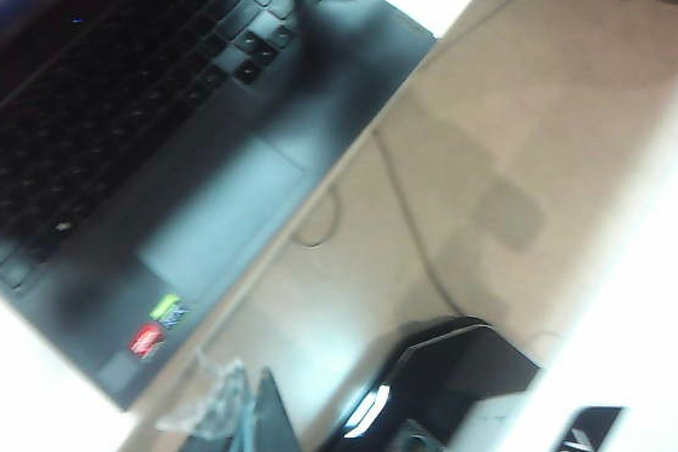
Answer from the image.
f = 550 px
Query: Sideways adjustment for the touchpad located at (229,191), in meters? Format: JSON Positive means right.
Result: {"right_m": -0.046}
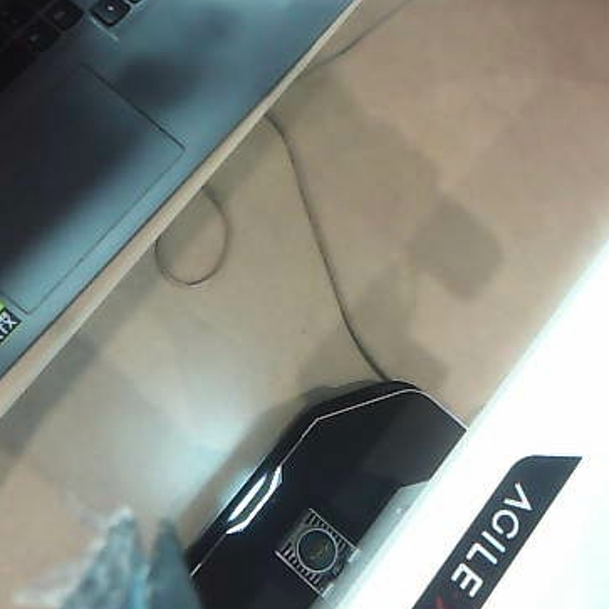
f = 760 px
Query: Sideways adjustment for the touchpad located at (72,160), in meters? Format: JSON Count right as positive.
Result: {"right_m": -0.069}
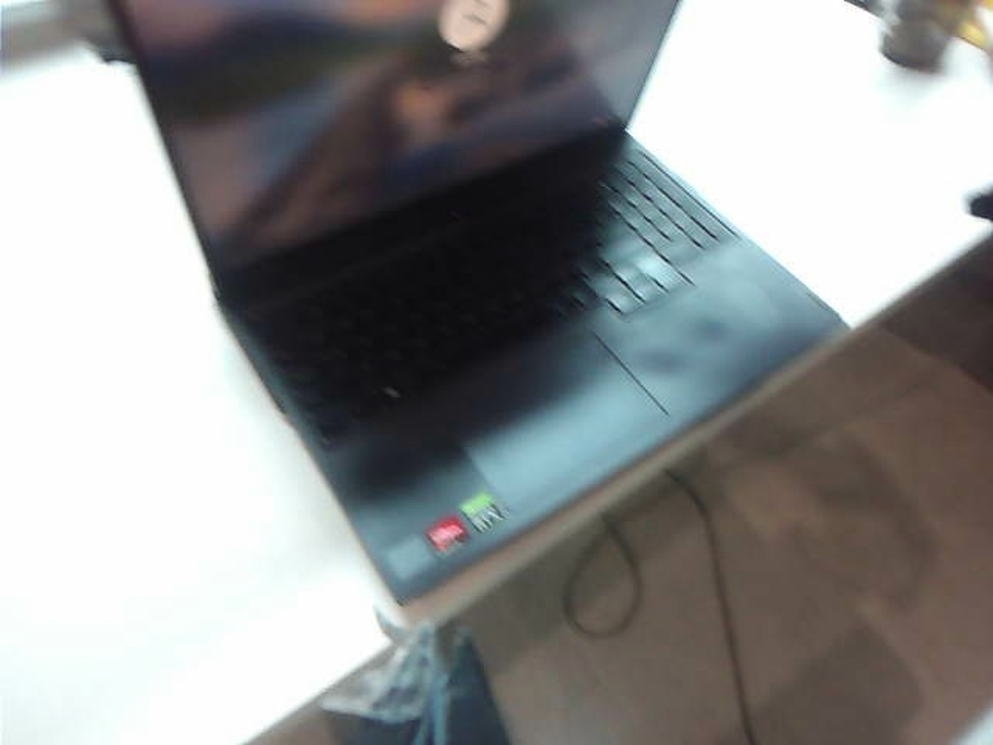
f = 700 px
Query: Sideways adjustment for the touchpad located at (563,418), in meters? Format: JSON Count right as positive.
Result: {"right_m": 0.039}
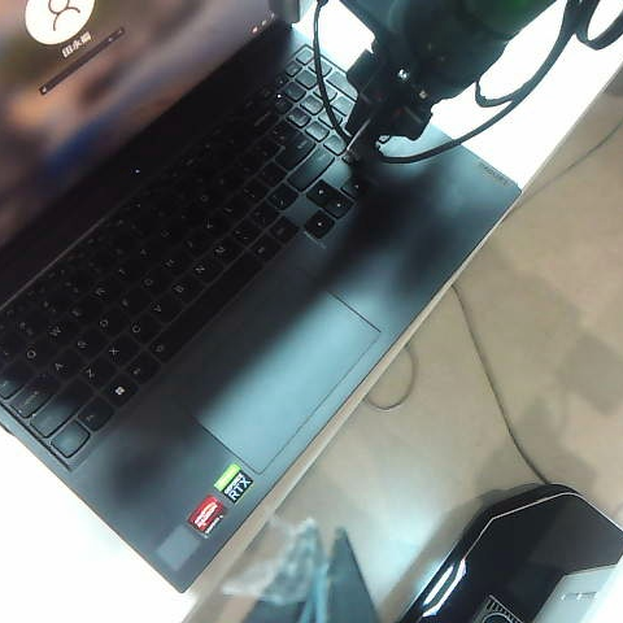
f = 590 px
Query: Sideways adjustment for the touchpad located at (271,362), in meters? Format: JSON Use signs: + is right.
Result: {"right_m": -0.064}
